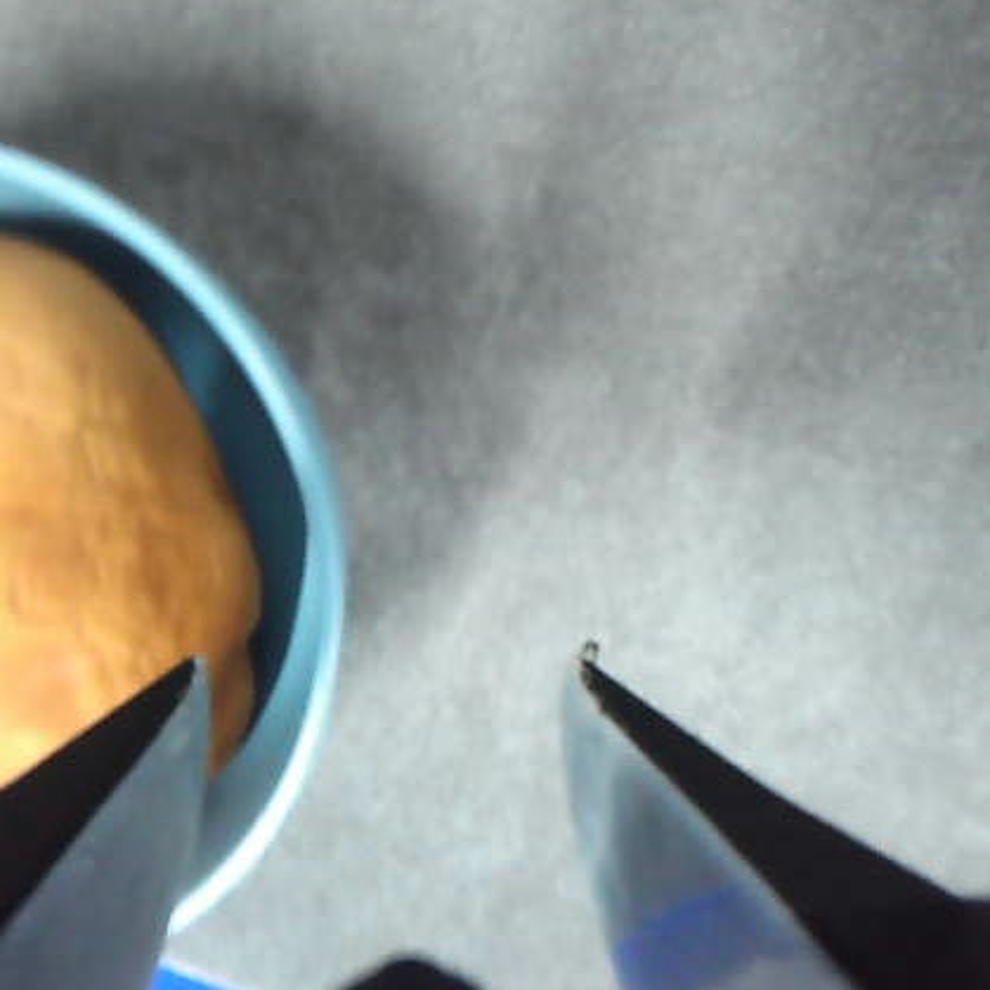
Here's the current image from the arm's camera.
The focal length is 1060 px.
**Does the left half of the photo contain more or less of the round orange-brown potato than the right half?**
more

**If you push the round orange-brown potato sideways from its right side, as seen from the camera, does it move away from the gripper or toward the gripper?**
away from the gripper

